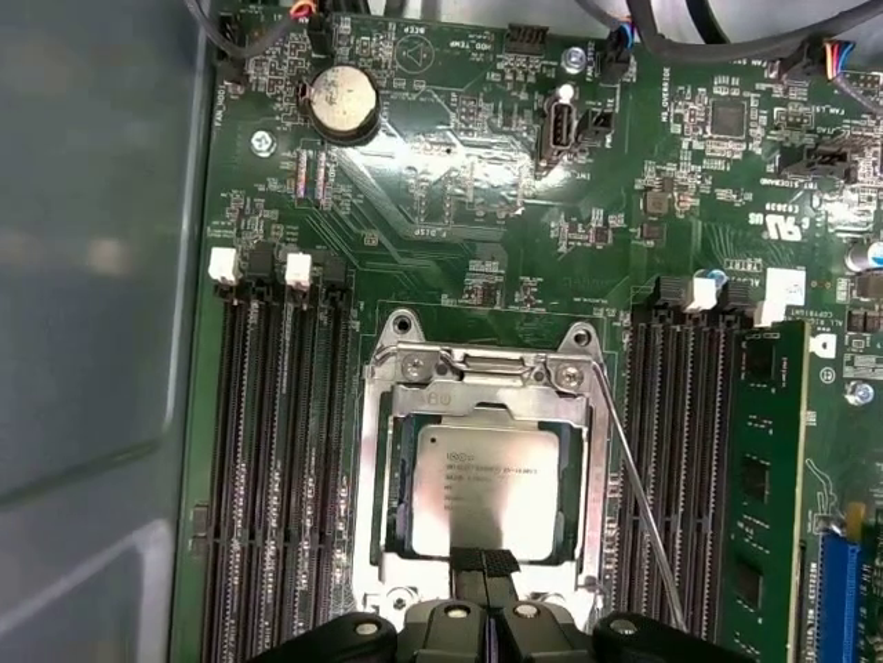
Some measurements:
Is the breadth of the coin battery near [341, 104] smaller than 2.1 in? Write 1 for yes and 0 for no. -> 1
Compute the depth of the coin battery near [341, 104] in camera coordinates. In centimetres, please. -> It's roughly 16.2 cm from the lens.
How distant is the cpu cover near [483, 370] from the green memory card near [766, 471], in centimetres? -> Roughly 8.3 cm.
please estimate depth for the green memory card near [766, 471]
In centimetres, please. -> Depth: 15.0 cm.
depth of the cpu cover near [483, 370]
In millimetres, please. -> It's about 163 mm away.
